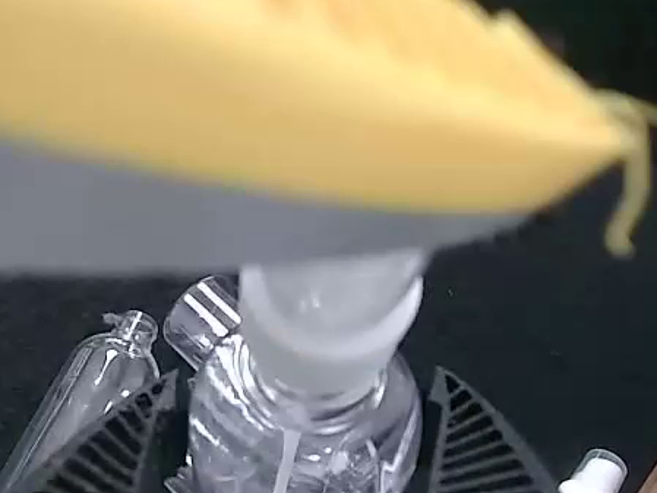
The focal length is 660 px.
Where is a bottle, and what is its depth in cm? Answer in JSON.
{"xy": [306, 419], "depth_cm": 10.5}
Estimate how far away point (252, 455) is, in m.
0.11
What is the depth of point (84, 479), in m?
0.10
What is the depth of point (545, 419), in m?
0.30
